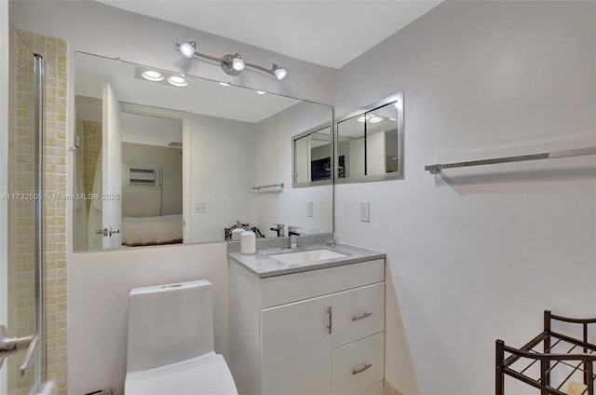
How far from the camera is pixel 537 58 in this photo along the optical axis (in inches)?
42.8

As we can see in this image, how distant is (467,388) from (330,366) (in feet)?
2.24

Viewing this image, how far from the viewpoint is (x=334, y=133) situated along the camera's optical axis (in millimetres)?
2215

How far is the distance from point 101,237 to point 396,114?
6.08 ft

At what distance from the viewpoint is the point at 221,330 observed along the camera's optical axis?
174 centimetres

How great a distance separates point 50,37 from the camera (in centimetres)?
133

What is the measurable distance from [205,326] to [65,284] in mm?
730

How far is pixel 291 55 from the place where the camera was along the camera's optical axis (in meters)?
1.99

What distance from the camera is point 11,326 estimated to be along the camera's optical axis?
38.0 inches

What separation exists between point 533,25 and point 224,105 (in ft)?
5.33

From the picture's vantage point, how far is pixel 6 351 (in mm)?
654

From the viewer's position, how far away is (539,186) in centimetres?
108

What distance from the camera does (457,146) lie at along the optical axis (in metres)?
1.37

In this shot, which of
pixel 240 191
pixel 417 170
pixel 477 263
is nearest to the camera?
pixel 477 263

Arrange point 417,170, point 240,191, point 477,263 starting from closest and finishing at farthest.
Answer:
point 477,263, point 417,170, point 240,191

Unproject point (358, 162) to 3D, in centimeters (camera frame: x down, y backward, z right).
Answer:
(-26, -200, 45)

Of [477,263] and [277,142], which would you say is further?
[277,142]

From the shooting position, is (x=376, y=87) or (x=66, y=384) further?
(x=376, y=87)

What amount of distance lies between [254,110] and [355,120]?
2.45ft

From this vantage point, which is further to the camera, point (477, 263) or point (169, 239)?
point (169, 239)

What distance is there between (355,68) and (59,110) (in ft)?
6.02

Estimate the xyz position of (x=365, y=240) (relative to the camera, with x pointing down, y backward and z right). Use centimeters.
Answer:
(31, -192, 48)

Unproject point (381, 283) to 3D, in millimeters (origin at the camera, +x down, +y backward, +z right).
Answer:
(562, -1752, 544)
